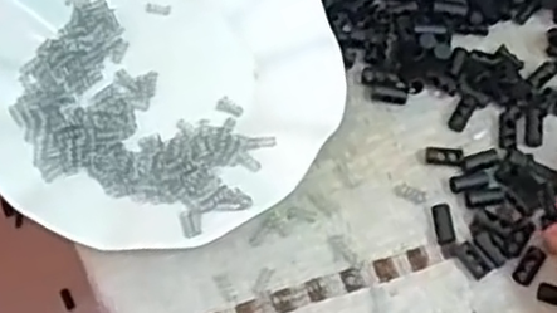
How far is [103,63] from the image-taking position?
42.6 centimetres

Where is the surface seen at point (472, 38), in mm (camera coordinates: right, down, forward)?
(105, -64, 443)

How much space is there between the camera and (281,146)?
401 mm

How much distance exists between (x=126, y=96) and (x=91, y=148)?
35mm

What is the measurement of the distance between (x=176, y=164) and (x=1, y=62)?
10.5 cm

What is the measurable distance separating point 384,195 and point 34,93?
18.2cm

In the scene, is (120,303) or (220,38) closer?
(120,303)

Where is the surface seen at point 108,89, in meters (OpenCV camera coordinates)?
(-0.087, -0.034, 0.419)

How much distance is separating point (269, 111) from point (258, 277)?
8.2 centimetres

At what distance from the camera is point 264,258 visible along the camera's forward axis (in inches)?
15.58

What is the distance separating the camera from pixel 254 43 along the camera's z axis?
432 millimetres

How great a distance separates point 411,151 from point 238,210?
9.9 cm

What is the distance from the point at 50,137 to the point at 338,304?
6.31 inches

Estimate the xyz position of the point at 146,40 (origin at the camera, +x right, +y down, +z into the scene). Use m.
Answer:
(-0.071, -0.062, 0.434)

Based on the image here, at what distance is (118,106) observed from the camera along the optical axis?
1.367 feet

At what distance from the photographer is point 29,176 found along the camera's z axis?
1.279 feet

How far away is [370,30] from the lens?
434mm

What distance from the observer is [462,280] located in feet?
1.302

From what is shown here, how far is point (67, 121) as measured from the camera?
1.335ft
